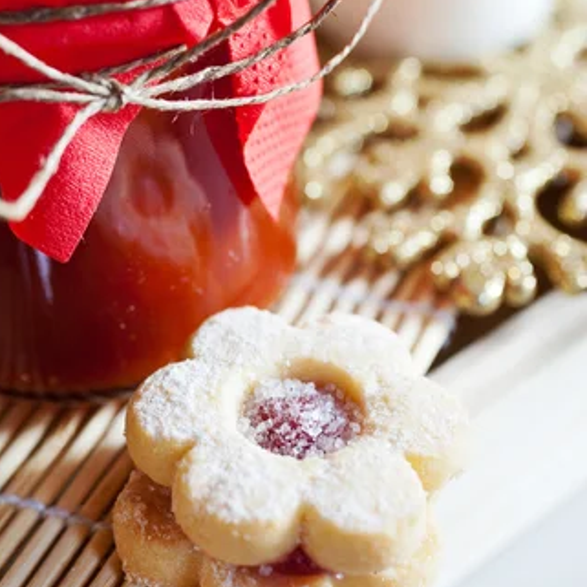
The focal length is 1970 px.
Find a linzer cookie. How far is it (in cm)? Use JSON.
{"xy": [286, 474], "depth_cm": 29.7}
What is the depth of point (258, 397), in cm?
31.8
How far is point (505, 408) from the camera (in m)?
0.351
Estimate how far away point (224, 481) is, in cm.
29.6
